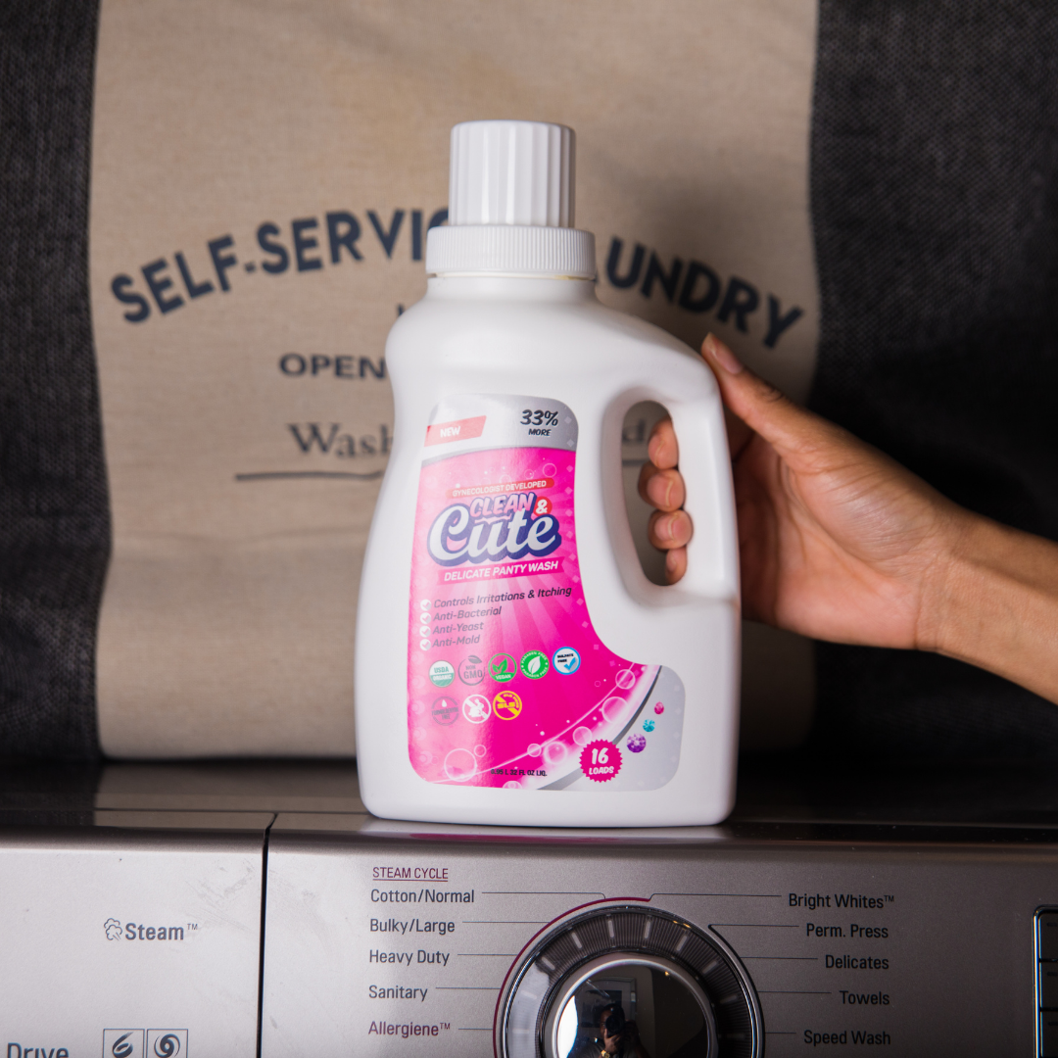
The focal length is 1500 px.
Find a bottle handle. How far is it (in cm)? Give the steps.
Location: (699, 486)
Opposite edges: (689, 365), (710, 598)
Apparent size = √((710 − 689)² + (598 − 365)²) = 234 px
Actual size ≈ 8.7 cm
Depth = focal length × actual size ÷ apparent size = 1500 × 8.7 ÷ 234 = 55.8 cm
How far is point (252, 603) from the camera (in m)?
0.647
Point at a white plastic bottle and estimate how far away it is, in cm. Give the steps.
Location: (537, 534)
Opposite edges: (504, 121), (563, 825)
Apparent size = √((563 − 504)² + (825 − 121)²) = 706 px
Actual size ≈ 24.7 cm
Depth = focal length × actual size ÷ apparent size = 1500 × 24.7 ÷ 706 = 52.5 cm
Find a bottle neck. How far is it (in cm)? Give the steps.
Location: (509, 288)
Opposite edges: (426, 288), (594, 290)
Apparent size = √((594 − 426)² + (290 − 288)²) = 168 px
Actual size ≈ 6.0 cm
Depth = focal length × actual size ÷ apparent size = 1500 × 6.0 ÷ 168 = 53.6 cm
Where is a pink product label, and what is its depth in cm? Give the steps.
Location: (518, 620)
Opposite edges: (461, 398), (563, 789)
Apparent size = √((563 − 461)² + (789 − 398)²) = 404 px
Actual size ≈ 14.0 cm
Depth = focal length × actual size ÷ apparent size = 1500 × 14.0 ÷ 404 = 52.0 cm
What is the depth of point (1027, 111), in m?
0.677
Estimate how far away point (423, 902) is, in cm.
49.1
